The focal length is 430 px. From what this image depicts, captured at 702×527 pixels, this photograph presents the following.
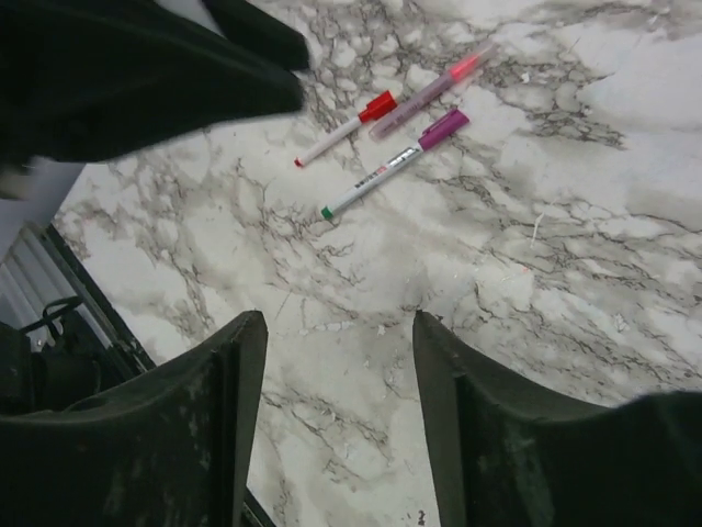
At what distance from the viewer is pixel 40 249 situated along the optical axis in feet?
1.885

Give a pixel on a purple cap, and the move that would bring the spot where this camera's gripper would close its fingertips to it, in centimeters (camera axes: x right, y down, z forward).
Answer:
(443, 129), offset (7.6, -12.7, 18.6)

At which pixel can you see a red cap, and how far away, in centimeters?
(378,105), 36.6 centimeters

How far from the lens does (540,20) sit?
330mm

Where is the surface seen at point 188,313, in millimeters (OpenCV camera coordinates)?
(-166, 47, 429)

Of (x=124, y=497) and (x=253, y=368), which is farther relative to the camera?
(x=253, y=368)

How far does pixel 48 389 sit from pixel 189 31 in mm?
422

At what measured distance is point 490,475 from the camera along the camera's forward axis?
0.063m

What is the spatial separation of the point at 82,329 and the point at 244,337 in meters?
0.468

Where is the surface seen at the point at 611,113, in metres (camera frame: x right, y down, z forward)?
(0.177, -0.105, 0.293)

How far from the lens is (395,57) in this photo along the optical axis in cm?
38.3

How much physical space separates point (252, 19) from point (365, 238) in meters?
0.241

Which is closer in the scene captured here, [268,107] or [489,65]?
[268,107]

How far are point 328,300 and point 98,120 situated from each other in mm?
245

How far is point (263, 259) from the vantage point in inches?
15.76

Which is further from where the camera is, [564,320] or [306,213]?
[306,213]

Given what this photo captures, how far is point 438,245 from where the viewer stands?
1.074 feet

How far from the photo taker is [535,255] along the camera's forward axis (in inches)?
11.59

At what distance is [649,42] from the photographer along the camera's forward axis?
0.956 feet
